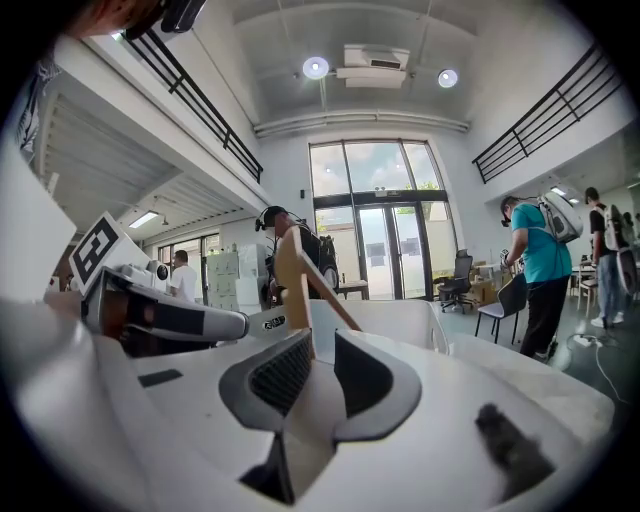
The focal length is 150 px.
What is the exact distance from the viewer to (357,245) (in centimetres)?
348.1

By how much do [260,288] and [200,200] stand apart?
89.66 inches

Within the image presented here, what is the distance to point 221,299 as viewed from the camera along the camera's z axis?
2.93m

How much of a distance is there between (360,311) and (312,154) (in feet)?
15.04

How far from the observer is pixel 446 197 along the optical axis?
3296 millimetres

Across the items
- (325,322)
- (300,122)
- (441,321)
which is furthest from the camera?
(300,122)

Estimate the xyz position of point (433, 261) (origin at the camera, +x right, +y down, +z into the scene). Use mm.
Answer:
(2751, 149, 3274)

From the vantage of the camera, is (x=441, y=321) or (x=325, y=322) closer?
(x=325, y=322)

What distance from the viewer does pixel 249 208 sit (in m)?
2.85

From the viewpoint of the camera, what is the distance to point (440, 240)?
3299 millimetres

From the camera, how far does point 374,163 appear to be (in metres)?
3.66

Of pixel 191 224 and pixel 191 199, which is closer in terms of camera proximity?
pixel 191 199

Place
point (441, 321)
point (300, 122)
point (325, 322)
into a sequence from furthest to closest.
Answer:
point (300, 122), point (441, 321), point (325, 322)

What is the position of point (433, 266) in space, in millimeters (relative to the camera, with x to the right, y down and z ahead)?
(2744, 273, 3262)

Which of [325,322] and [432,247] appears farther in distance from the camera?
[432,247]

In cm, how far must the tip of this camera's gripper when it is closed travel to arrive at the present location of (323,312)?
35.5

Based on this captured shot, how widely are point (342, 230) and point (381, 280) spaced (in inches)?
59.27

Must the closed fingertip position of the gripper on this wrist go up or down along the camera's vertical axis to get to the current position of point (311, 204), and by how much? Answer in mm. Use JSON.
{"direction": "up", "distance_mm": 1220}

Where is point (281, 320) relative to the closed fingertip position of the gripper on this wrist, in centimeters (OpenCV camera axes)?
(-10.3, 12.0, 27.1)

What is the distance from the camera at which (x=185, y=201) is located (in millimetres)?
2439

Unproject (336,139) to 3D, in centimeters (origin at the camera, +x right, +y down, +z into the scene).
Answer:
(39.8, -334.2, 372.8)

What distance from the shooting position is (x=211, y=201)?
2739 millimetres

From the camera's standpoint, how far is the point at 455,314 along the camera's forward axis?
7.172ft

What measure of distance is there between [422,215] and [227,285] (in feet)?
15.95

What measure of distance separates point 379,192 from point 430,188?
1591 mm

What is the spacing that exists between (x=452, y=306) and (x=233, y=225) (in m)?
5.40

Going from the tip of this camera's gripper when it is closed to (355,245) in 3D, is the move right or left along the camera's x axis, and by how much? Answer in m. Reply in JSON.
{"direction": "right", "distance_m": 0.781}
